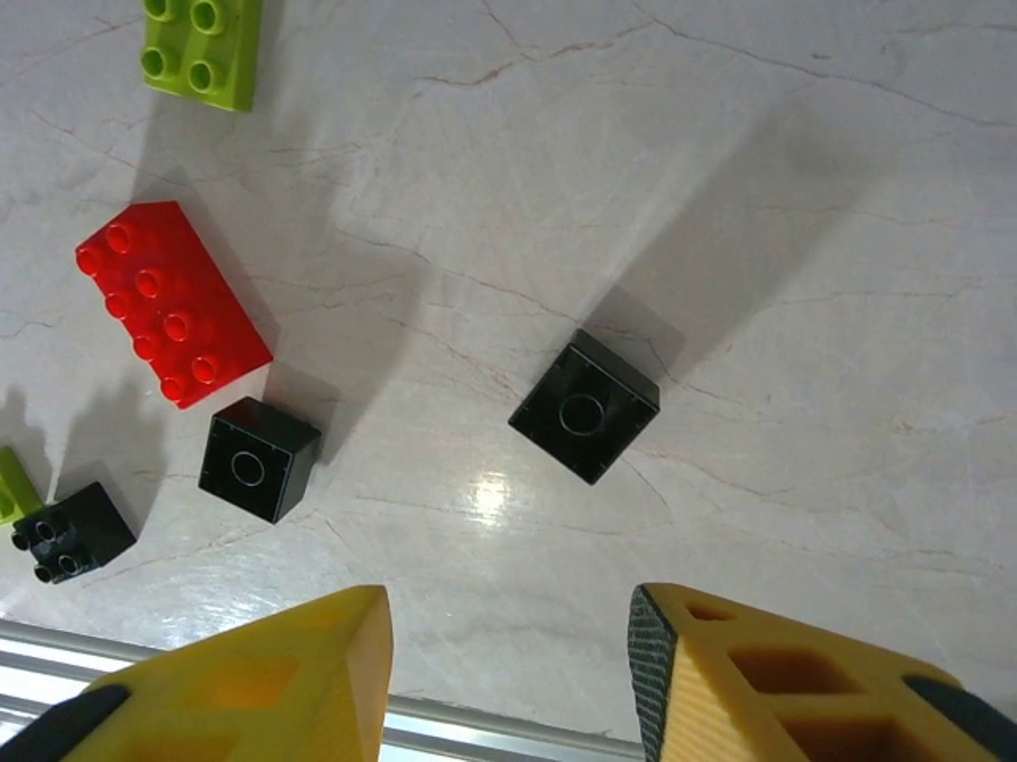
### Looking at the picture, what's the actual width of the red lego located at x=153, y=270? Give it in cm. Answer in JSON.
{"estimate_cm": 3.5}

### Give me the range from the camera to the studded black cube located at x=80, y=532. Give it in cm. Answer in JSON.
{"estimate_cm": 24.9}

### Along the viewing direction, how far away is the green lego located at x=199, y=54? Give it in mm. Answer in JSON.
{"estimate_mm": 184}

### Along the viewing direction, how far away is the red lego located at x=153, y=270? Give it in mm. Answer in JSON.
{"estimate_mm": 197}

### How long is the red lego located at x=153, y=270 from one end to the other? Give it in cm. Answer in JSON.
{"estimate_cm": 6.1}

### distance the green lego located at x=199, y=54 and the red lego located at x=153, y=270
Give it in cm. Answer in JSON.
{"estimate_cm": 6.7}

